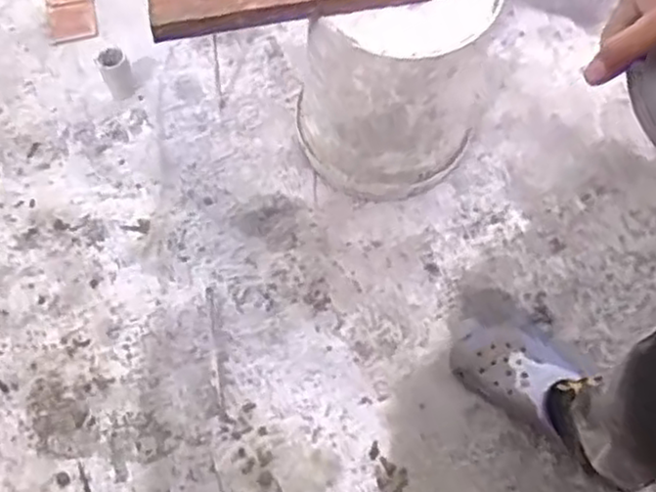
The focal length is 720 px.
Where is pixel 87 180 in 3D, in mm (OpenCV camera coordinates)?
(-434, -119, 1268)

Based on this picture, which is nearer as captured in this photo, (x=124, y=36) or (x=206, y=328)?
(x=206, y=328)

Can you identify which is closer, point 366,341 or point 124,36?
point 366,341

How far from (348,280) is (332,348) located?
0.121 m

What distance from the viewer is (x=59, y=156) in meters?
1.281

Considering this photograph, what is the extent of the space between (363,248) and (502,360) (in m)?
0.288

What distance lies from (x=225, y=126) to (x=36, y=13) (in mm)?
463

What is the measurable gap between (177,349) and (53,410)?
0.220m

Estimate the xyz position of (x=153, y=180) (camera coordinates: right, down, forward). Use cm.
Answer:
(-31.5, -11.8, 127.8)

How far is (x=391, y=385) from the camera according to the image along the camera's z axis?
3.815 feet

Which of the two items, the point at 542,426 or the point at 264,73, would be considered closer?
the point at 542,426

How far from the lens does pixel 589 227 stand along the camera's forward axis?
50.38 inches

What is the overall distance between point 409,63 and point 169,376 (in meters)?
0.602

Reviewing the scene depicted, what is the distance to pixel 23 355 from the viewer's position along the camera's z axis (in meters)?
1.139

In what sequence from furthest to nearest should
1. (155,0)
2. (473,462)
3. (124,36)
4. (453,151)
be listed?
(124,36) > (453,151) > (473,462) > (155,0)

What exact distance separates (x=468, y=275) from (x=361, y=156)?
0.876ft

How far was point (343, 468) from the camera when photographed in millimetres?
1112

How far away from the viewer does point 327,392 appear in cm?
115.8

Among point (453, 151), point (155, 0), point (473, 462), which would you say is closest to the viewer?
point (155, 0)

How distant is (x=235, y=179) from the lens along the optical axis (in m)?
1.287

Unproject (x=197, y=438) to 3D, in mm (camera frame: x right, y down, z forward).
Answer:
(-202, 300, 1113)

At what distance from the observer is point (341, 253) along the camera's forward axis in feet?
4.109

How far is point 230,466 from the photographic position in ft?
3.604
